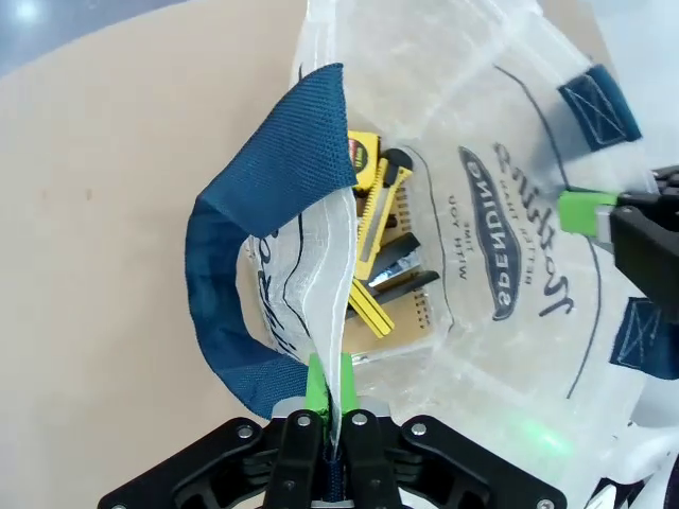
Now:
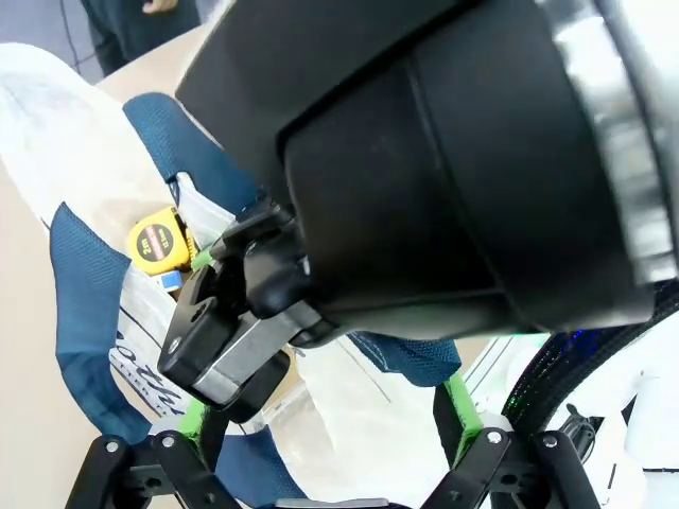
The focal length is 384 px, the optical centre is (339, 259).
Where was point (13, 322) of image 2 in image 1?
[140, 155]
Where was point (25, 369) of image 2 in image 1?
[133, 206]
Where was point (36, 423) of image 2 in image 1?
[117, 265]
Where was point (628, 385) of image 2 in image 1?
[651, 461]
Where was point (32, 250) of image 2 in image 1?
[193, 94]
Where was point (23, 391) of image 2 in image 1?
[119, 228]
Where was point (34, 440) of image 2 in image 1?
[105, 282]
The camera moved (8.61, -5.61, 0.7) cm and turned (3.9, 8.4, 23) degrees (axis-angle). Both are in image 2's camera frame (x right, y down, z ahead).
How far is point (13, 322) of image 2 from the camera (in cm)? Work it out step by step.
Same point in image 1: (140, 155)
Lens distortion: too large to triangulate
Depth by eye ≈ 30.6 cm
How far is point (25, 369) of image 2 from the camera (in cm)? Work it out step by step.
Same point in image 1: (133, 206)
Lens distortion: too large to triangulate
Depth by eye ≈ 30.6 cm
